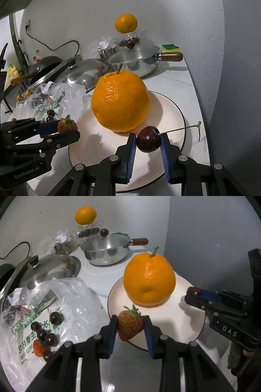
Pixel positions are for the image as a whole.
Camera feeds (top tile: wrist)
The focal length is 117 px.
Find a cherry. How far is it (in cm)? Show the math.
Position in the image: (148, 141)
Opposite edges: (143, 128), (153, 151)
Apparent size = √((153 − 143)² + (151 − 128)²) = 25 px
Real size ≈ 2.5 cm
Distance from the camera = focal length × real size ÷ apparent size = 117 × 2.5 ÷ 25 = 11.7 cm
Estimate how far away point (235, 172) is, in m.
0.255
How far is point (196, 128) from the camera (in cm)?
18.0
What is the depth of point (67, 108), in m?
0.197
